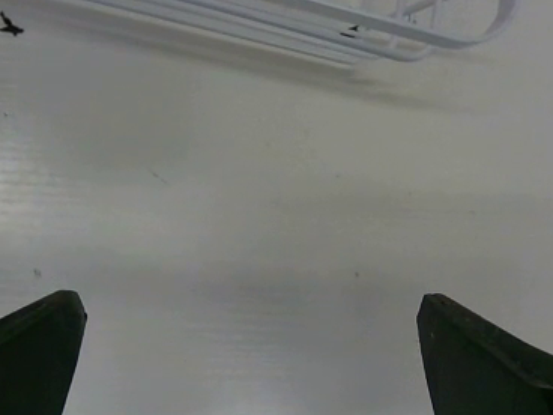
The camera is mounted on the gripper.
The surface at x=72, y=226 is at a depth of 10.9 inches.
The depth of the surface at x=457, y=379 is 4.6 inches.
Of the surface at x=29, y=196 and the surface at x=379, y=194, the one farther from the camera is the surface at x=379, y=194.
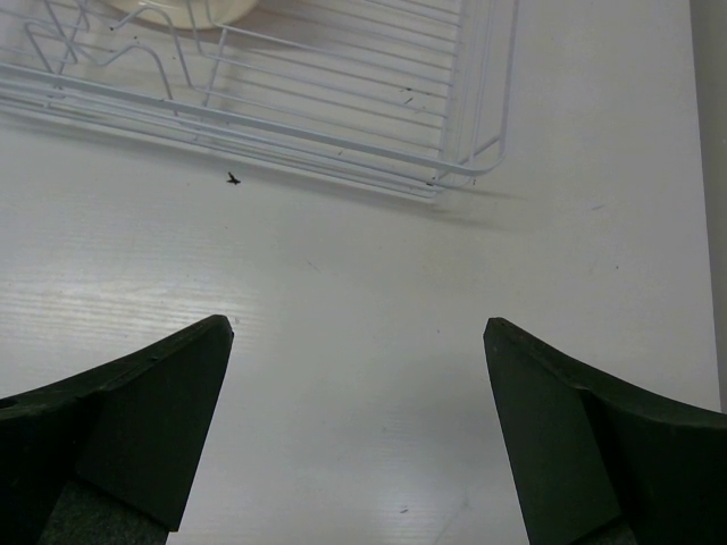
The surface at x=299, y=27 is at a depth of 15.4 inches.
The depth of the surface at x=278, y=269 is 14.0 inches.
